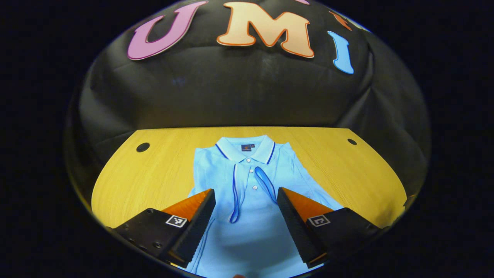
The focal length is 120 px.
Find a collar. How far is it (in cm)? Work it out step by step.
Location: (264, 151)
Opposite edges: (218, 149), (273, 149)
Apparent size = 273 − 218 = 55 px
Real size ≈ 13.9 cm
Distance from the camera = focal length × real size / apparent size = 120 × 13.9 / 55 = 30.3 cm
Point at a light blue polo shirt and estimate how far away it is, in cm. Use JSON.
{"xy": [241, 225], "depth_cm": 14.6}
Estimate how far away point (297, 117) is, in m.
0.440
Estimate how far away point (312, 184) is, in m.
0.218
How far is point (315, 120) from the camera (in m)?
0.445
